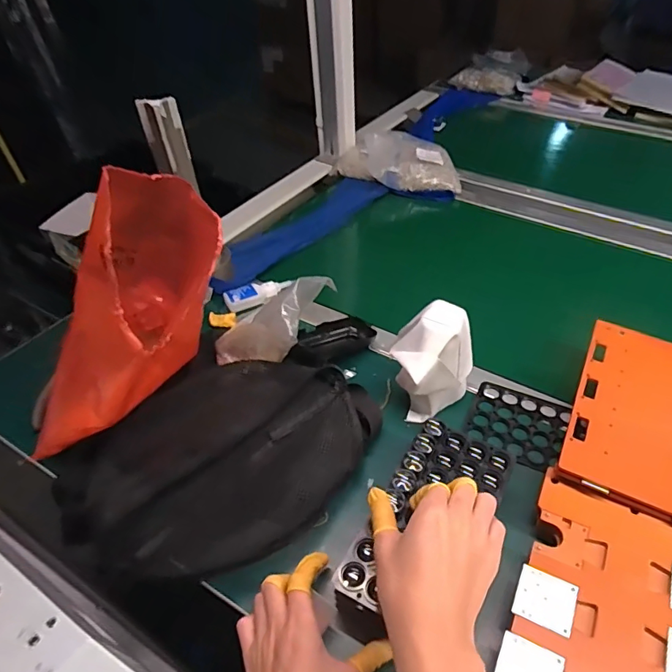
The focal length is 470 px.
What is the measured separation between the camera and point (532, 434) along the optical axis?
523 mm

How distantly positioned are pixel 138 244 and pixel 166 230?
0.037 meters

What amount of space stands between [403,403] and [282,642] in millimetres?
298

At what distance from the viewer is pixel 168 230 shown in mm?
559

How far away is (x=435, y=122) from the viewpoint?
1.191m

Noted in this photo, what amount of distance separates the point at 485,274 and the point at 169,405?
0.606m

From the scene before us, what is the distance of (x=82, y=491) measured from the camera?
487mm

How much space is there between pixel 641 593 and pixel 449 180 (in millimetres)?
774

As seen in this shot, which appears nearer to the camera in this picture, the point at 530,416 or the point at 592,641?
the point at 592,641

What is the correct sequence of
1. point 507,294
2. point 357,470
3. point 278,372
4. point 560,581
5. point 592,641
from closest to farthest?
point 592,641
point 560,581
point 357,470
point 278,372
point 507,294

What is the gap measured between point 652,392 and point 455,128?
3.543 feet

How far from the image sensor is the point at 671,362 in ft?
1.690

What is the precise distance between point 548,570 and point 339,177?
2.859 ft

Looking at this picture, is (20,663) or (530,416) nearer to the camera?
(20,663)

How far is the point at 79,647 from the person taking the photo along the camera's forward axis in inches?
16.36

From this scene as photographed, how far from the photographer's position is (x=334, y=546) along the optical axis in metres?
0.454

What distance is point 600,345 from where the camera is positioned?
1.763ft

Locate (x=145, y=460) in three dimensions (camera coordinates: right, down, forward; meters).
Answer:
(-0.188, 0.128, 0.482)

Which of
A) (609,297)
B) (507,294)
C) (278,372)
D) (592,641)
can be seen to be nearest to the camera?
(592,641)

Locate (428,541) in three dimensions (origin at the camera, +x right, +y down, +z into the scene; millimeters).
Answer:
(67, 147, 321)

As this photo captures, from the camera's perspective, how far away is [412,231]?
94.0 centimetres

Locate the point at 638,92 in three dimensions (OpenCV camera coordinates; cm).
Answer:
(79.9, -63.2, 125.0)

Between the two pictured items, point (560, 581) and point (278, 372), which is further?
point (278, 372)
